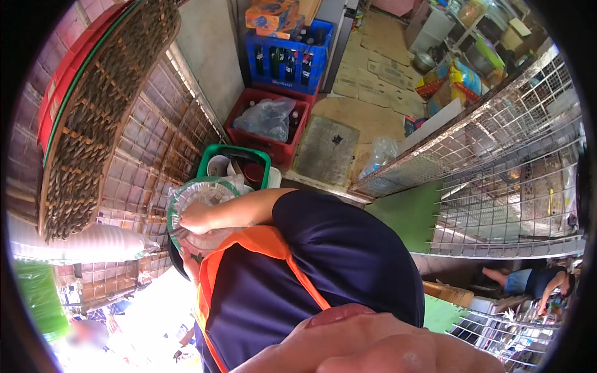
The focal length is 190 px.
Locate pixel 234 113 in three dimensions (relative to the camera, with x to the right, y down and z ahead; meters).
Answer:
(-0.369, -0.443, 0.985)

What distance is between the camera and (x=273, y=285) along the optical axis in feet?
0.695

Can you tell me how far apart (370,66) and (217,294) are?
1960 mm

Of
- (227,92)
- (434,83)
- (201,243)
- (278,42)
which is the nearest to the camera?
(201,243)

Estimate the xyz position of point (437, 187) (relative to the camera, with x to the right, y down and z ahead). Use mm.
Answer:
(574, -15, 649)

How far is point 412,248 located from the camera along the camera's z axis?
65.0 cm

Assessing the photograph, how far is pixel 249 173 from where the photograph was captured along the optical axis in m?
0.719

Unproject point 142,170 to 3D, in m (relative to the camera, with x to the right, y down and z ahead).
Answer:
(-0.459, -0.060, 0.421)

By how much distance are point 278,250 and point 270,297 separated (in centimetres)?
6.6

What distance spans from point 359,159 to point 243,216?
1.089 m

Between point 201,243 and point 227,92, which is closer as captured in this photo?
point 201,243

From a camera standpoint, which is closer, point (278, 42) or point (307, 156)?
point (278, 42)

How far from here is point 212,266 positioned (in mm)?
278

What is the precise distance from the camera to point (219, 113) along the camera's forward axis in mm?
818

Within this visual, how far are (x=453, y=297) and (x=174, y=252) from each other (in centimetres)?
163.7

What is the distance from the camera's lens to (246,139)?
97.7 centimetres

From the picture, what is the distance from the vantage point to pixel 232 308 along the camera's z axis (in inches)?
8.33

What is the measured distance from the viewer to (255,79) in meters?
0.972

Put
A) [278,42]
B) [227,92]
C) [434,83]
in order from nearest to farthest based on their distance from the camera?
[278,42] → [227,92] → [434,83]

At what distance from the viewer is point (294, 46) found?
689 millimetres

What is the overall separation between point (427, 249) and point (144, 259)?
1.016 metres

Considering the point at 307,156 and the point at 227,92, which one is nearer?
the point at 227,92

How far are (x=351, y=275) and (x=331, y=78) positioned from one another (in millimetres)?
1361
